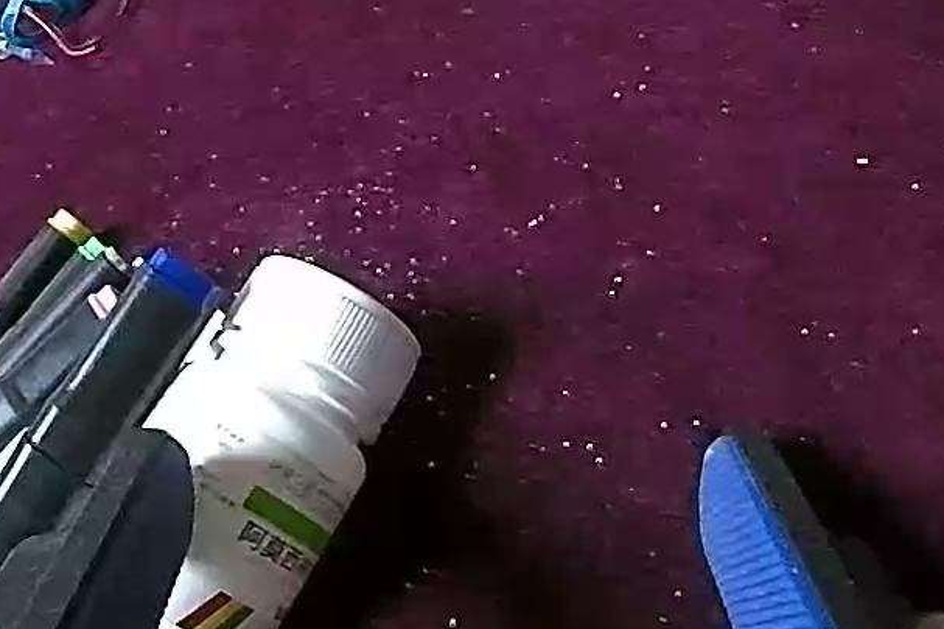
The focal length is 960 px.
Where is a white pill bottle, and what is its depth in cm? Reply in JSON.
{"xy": [282, 452], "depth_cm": 13.1}
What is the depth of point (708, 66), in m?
0.168
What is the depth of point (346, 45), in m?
0.229
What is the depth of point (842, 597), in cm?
7.7
